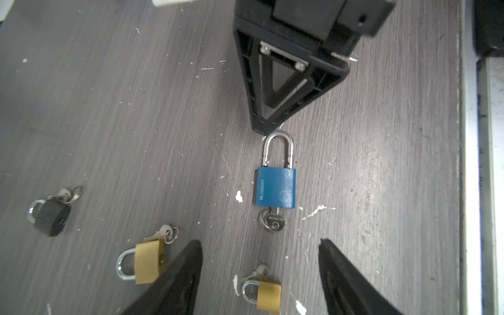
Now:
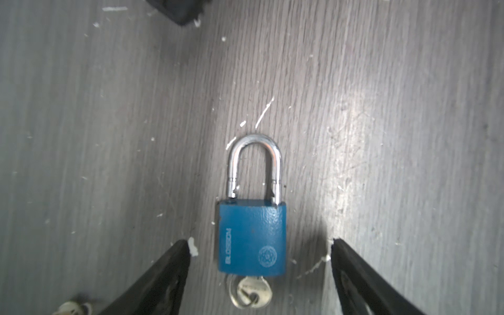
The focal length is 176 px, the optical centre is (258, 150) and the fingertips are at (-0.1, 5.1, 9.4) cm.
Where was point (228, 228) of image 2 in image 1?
[262, 179]
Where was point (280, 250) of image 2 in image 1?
[291, 193]
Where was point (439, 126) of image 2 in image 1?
[391, 129]
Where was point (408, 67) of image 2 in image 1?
[369, 96]
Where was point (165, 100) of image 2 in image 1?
[230, 114]
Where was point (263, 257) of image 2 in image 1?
[281, 196]
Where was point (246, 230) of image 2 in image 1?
[272, 180]
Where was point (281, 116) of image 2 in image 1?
[294, 122]
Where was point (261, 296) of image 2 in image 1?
[280, 224]
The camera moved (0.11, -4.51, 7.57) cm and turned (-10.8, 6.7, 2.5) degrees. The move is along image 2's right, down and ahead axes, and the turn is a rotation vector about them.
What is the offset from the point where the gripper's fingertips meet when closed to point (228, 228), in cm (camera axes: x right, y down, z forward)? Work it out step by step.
In image 1: (262, 179)
Lens distortion: small
Corrected for the turn = (262, 179) rotated by (10.8, -6.7, -2.5) degrees = (242, 146)
Disparity in y = 146 − 228 = -82 px
Pixels from centre = 146 − 150 = -4 px
Depth = (focal length × move down − pixels from centre × move ahead) / disparity = (176 × (-4.51) − (-4) × 7.57) / (-82) = (-793.76 − (-30.28)) / (-82) = -763.48 / (-82) = 9.3 cm
Right of the camera ≈ -1.6 cm
Down from the camera ≈ 3.9 cm
Offset = (right, down, depth) − fingertips = (-1.6, 3.9, 9.3) − (-0.1, 5.1, 9.4) = (-1.5, -1.2, -0.1) cm
Is that point where the fingertips would close? maybe
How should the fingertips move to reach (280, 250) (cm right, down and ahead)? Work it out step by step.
In image 1: (291, 193)
Lens distortion: small
Corrected for the turn = (291, 193) rotated by (10.8, -6.7, -2.5) degrees = (270, 158)
Disparity in y = 158 − 250 = -92 px
Pixels from centre = 158 − 150 = 8 px
Depth = (focal length × move down − pixels from centre × move ahead) / disparity = (176 × (-4.51) − 8 × 7.57) / (-92) = (-793.76 − 60.56) / (-92) = -854.32 / (-92) = 9.3 cm
Right of the camera ≈ 1.1 cm
Down from the camera ≈ 4.9 cm
Offset = (right, down, depth) − fingertips = (1.1, 4.9, 9.3) − (-0.1, 5.1, 9.4) = (1.2, -0.2, -0.1) cm
Is that point where the fingertips would close? yes
